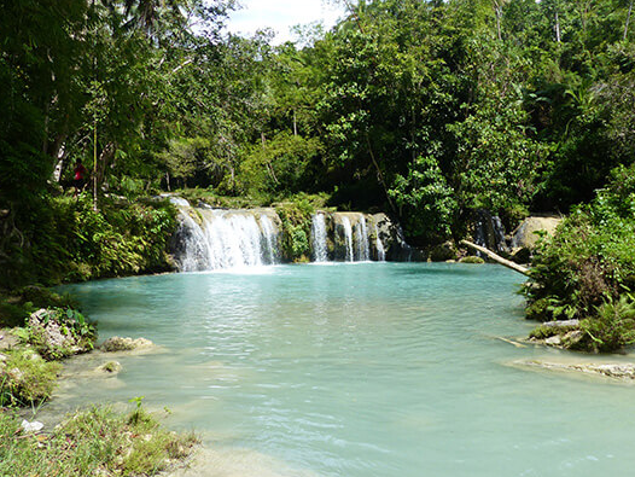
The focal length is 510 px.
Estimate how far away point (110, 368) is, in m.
5.539
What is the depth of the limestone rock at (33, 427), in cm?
338.1
